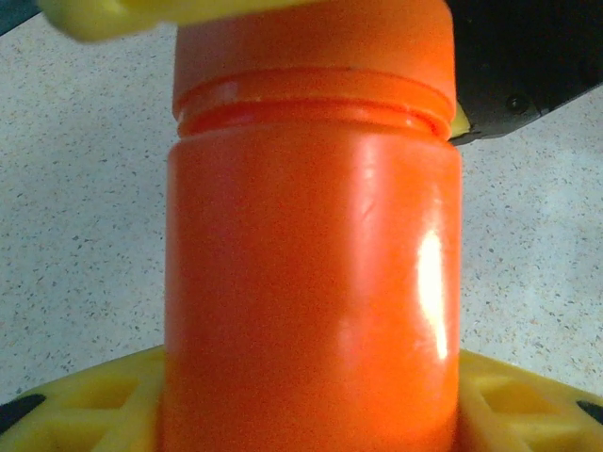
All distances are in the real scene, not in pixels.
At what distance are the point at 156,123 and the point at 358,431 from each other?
356 mm

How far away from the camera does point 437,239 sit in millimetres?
57

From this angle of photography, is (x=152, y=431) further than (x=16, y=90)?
No

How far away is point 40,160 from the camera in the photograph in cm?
32.2

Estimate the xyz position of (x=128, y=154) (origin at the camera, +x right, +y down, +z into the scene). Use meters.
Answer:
(-0.156, -0.064, 0.330)

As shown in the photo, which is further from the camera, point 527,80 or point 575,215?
point 575,215

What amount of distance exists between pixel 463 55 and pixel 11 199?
35.0 centimetres

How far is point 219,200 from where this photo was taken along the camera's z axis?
53 millimetres

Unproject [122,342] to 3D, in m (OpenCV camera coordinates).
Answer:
(-0.124, 0.080, 0.251)

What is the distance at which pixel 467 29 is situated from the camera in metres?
0.101

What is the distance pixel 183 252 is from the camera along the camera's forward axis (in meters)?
0.057

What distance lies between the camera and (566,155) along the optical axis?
35.3cm

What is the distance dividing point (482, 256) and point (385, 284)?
10.96 inches

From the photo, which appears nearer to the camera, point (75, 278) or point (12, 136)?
point (75, 278)

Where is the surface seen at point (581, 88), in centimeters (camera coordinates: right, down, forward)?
(6.5, -3.2, 8.4)

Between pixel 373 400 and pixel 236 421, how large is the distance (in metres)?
0.020

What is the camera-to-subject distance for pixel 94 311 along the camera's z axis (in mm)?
260

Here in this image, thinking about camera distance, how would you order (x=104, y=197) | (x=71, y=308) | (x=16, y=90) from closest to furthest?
(x=71, y=308) < (x=104, y=197) < (x=16, y=90)

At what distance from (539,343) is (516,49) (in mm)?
241

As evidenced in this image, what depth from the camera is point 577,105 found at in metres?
0.391

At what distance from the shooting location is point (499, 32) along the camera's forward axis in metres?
0.099

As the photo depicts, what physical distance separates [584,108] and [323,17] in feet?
1.512

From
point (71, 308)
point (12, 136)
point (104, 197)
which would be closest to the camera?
point (71, 308)
